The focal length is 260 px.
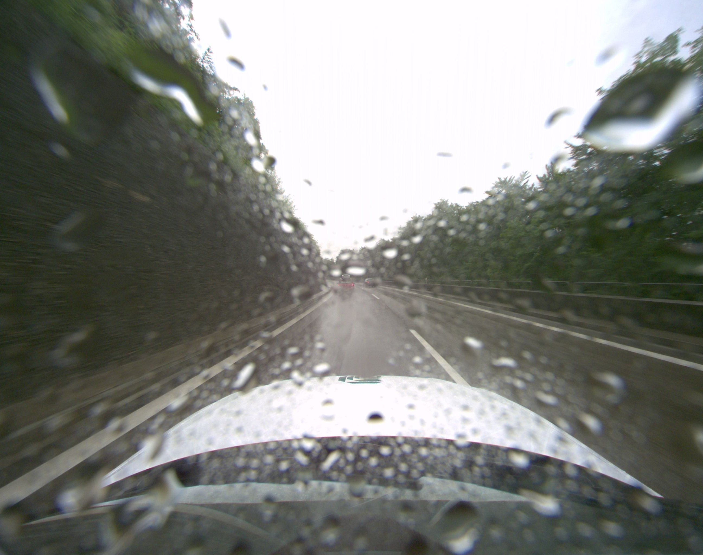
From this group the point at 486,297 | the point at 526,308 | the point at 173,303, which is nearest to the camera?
the point at 173,303

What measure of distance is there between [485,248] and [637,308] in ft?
83.4

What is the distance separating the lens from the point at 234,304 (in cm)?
844

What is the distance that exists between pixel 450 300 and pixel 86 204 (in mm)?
16395

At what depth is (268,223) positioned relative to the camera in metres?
14.8

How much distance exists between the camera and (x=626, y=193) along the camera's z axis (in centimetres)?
1412

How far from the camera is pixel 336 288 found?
25.0 m

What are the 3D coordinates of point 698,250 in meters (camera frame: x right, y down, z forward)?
(13.62, -1.00, 10.47)

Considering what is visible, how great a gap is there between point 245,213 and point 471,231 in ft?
110

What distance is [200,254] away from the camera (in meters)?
7.31

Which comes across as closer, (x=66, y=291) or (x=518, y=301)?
(x=66, y=291)

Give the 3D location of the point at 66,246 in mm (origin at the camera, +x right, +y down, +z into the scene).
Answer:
(-4428, -441, 4017)

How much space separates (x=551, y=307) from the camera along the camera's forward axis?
32.1 ft

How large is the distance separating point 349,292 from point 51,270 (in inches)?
849

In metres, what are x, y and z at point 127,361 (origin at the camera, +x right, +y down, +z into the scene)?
(-3.86, 1.42, 4.44)

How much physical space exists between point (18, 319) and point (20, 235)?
1.16 metres

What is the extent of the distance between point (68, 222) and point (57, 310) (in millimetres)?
1436

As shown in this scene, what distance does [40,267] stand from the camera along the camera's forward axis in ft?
11.9

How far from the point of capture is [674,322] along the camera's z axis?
19.7 ft

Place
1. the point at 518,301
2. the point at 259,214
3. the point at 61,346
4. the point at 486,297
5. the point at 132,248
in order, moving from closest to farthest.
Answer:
1. the point at 61,346
2. the point at 132,248
3. the point at 518,301
4. the point at 259,214
5. the point at 486,297

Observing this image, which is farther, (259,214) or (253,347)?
(259,214)

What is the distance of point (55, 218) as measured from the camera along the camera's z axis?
4.00m

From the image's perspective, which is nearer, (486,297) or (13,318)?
(13,318)
